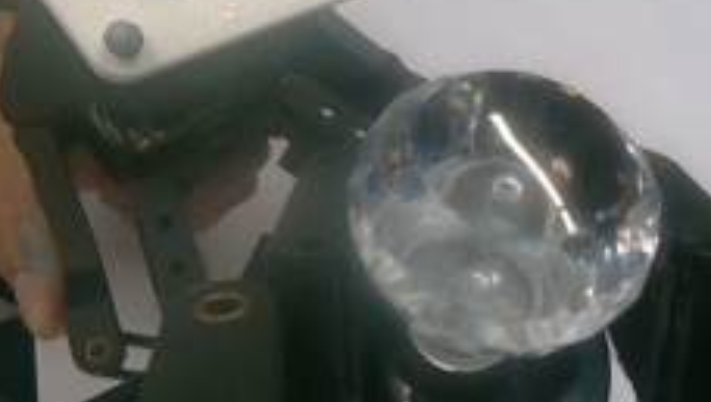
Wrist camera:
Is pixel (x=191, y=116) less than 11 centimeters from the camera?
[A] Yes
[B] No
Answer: [B] No
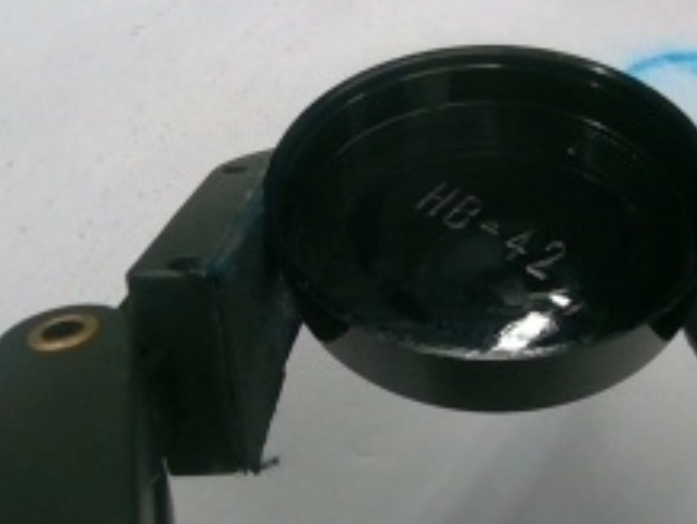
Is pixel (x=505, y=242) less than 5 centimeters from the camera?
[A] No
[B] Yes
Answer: [A] No
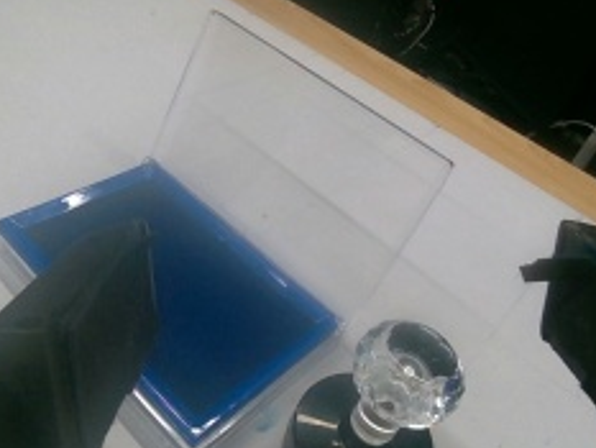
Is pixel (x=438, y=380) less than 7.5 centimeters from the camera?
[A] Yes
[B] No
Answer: [B] No
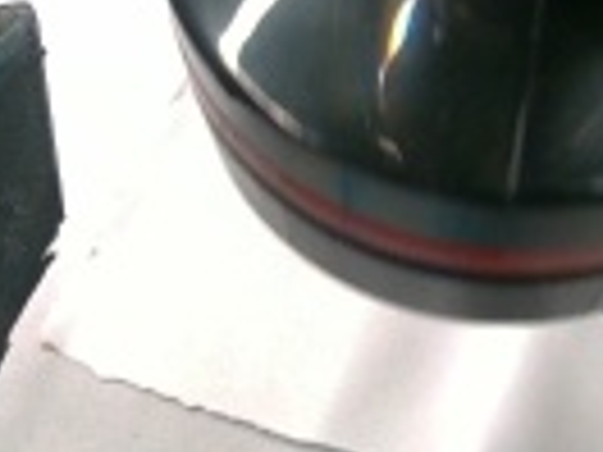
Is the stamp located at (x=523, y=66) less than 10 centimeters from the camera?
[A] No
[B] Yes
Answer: [B] Yes
